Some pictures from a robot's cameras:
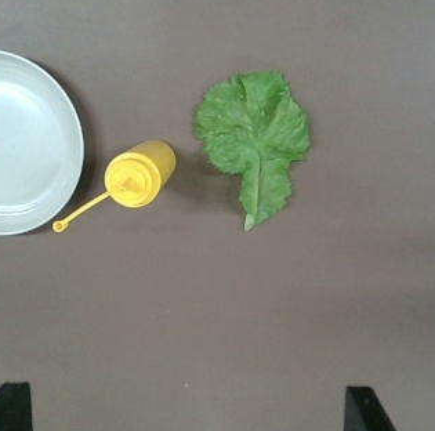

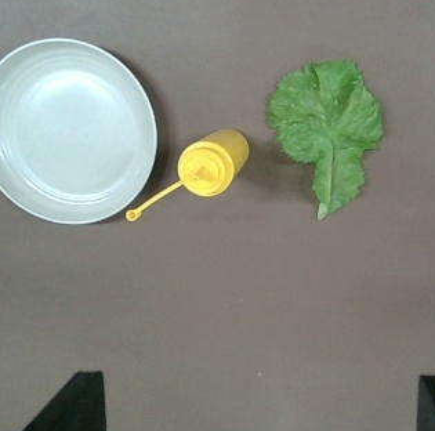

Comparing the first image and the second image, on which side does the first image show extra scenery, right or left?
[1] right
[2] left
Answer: [1] right
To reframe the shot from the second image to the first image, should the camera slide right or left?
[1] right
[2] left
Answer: [1] right
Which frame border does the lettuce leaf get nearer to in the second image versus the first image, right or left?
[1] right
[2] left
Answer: [1] right
